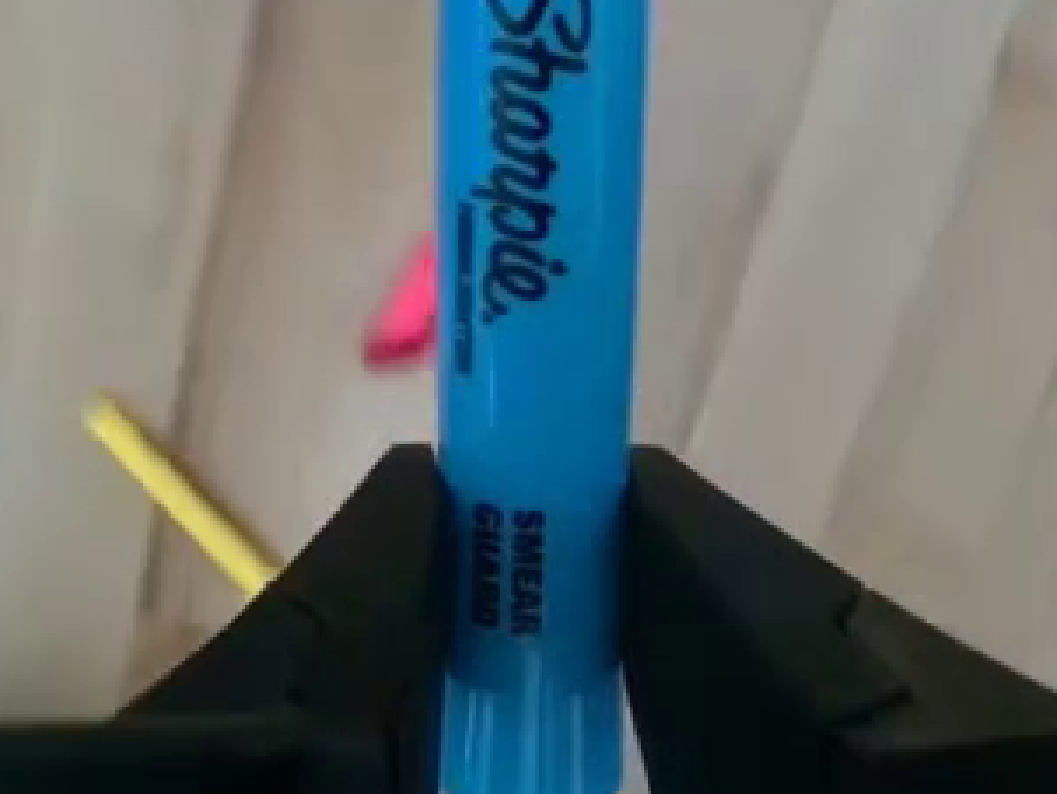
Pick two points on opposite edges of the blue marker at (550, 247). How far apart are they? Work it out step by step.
Real size ≈ 1.6 cm
Endpoints: (439, 246), (639, 249)
Size in pixels = √((639 - 439)² + (249 - 246)²) = 200 px
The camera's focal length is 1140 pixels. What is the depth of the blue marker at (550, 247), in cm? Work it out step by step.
Distance from the camera = focal length × real size / size in pixels = 1140 × 1.6 / 200 = 9.1 cm
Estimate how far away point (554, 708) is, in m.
0.094
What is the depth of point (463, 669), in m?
0.095
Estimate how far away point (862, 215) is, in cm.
30.0
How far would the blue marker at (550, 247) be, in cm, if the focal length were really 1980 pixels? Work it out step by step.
Distance from the camera = focal length × real size / size in pixels = 1980 × 1.6 / 200 = 15.8 cm
